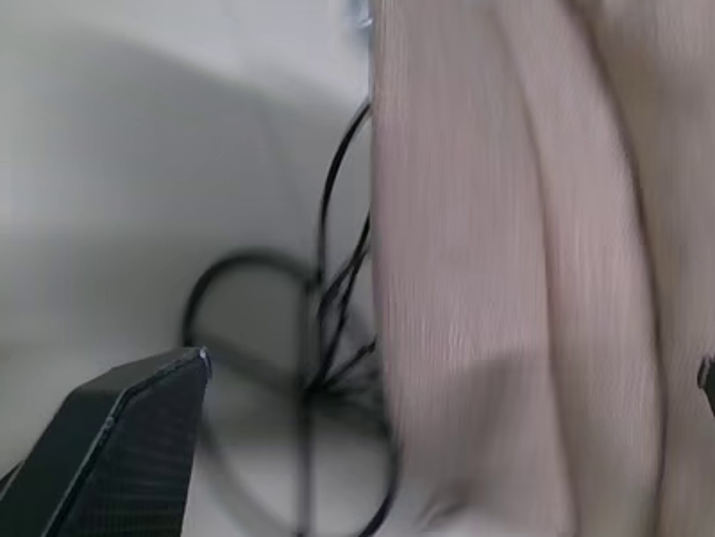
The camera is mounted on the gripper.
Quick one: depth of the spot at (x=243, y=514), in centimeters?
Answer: 22.5 cm
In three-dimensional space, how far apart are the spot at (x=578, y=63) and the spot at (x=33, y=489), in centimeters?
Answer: 13.6 cm
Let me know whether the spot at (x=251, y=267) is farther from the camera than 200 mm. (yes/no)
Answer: Yes
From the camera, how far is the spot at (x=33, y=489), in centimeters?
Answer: 6.2 cm
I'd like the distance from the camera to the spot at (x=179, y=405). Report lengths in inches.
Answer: 3.4 in
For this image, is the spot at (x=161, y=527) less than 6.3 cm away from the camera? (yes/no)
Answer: No
